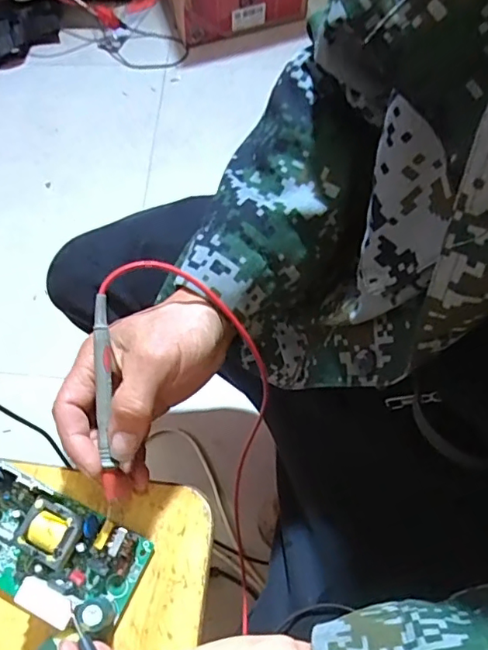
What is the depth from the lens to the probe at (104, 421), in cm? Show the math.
Opposite edges: (95, 297), (118, 518)
Physical span across the line of sight ≈ 13.8 cm
Span in the image = √((118 - 95)² + (518 - 297)²) = 222 px
Focal length ≈ 540 px
Depth = focal length × physical span / span in the image = 540 × 13.8 / 222 = 33.6 cm
